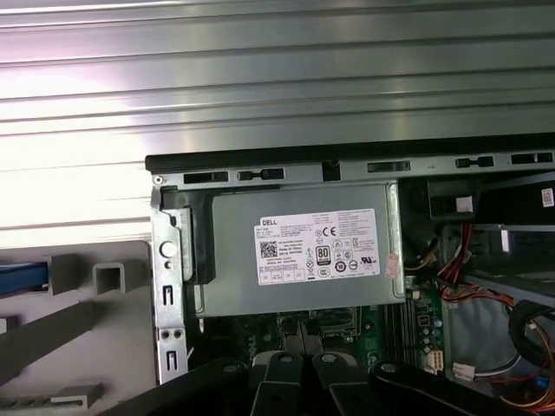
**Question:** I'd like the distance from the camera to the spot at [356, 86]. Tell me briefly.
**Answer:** Maybe 379 millimetres.

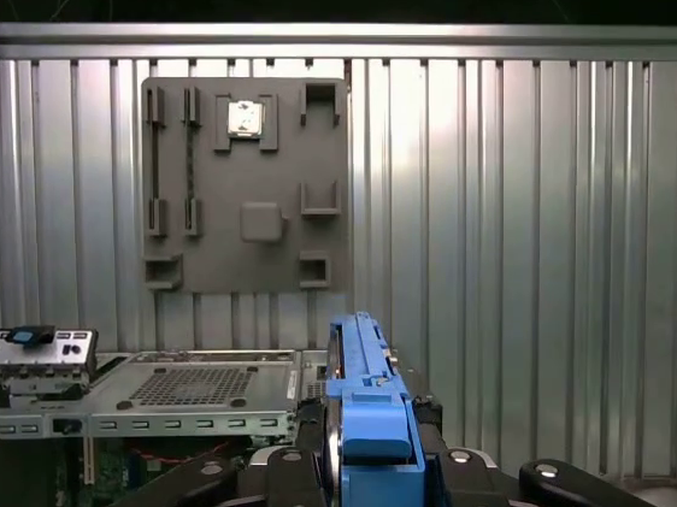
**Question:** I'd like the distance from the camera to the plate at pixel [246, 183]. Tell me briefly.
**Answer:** Maybe 477 millimetres.

